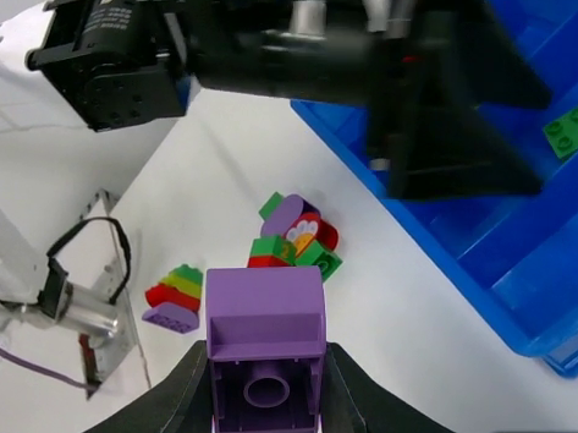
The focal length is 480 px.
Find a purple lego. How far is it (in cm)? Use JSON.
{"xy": [264, 311], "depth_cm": 12.5}
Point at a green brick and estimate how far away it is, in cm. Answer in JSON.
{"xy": [574, 130], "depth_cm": 33.3}
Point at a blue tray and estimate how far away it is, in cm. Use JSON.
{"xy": [557, 266], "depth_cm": 33.1}
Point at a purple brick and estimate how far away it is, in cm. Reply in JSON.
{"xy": [295, 204], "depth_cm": 50.2}
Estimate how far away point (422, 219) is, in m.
0.401
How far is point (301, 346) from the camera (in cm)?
12.9
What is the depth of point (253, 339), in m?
0.129
